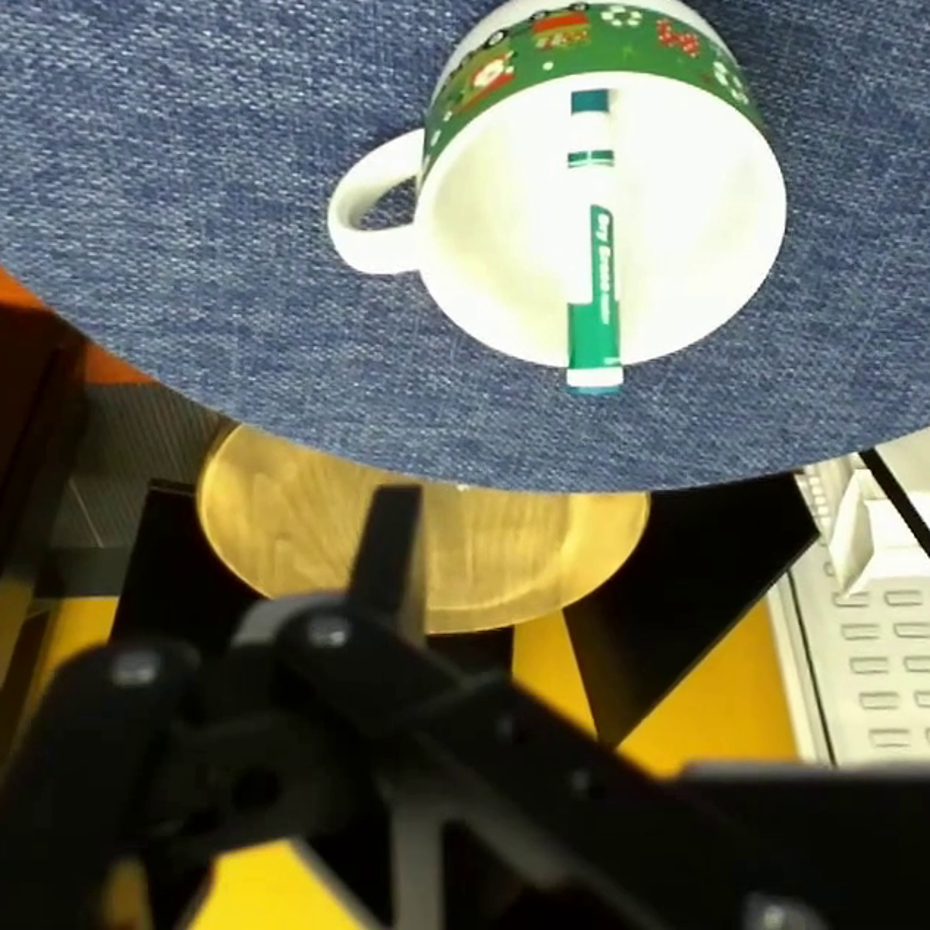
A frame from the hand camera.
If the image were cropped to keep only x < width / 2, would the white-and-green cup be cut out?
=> yes
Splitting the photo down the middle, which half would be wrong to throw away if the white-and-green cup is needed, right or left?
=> right
